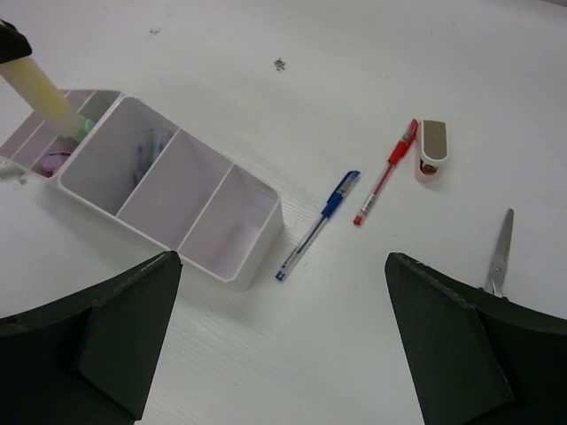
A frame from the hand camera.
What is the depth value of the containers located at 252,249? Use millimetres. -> 301
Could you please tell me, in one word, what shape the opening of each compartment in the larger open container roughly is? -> Rectangular
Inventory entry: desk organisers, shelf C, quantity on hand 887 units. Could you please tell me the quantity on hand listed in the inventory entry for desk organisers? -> 887 units
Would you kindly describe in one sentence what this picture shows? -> A pale tabletop holds open compartmented containers, a blue pen, a red pen, a small pale-topped object and a pointed metal tool, with two dark gripper fingers at the bottom and part of another device at the upper left.
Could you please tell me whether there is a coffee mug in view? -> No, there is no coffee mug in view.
